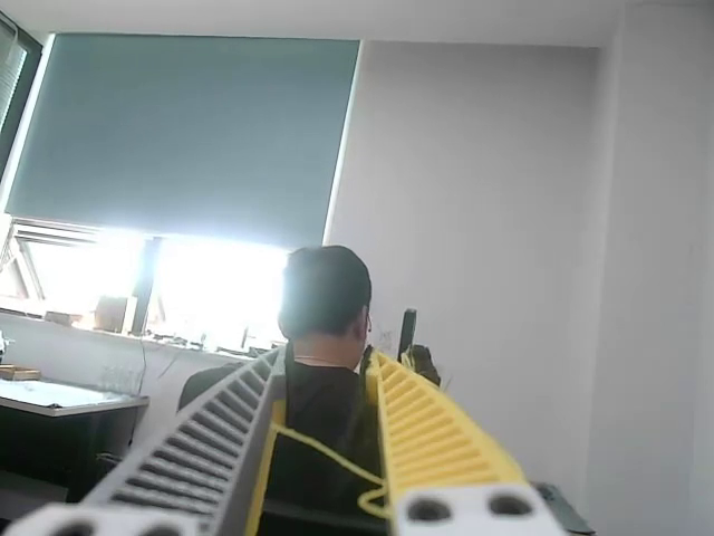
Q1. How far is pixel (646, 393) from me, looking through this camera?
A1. 145.4 cm

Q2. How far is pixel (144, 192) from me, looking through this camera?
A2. 227.2 cm

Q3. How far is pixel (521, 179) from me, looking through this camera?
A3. 185.1 cm

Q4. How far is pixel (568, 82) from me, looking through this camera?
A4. 189.7 cm

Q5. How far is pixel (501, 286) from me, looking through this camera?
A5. 177.7 cm

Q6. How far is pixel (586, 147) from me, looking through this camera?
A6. 182.2 cm

